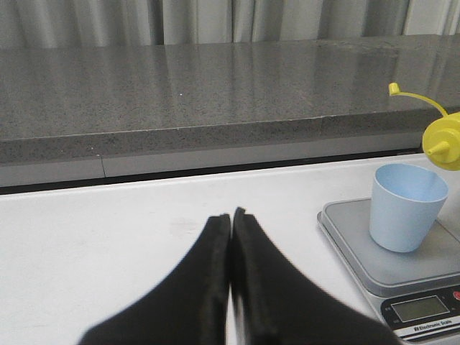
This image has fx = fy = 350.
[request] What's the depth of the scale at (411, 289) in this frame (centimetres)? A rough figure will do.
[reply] About 37 centimeters
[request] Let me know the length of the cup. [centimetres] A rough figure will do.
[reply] About 10 centimeters
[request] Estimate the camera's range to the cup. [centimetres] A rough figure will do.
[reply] About 37 centimeters
